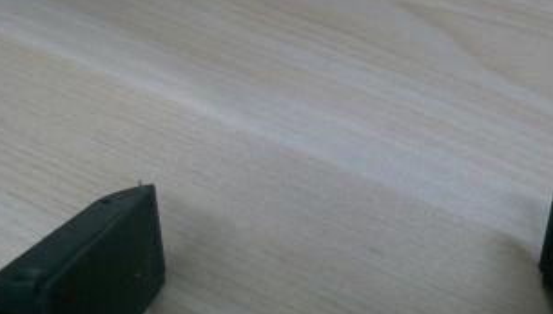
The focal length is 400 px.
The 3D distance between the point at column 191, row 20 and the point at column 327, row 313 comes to 108 millimetres.
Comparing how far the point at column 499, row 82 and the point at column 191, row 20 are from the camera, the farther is the point at column 191, row 20.
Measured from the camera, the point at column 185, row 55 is 136 millimetres away.
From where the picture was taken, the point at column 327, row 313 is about 92 millimetres away.
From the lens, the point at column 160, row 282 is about 96 millimetres away.
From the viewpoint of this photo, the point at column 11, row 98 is 133 millimetres away.
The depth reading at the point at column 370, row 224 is 101 millimetres.
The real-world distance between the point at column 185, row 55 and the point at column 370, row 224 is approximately 82 millimetres.
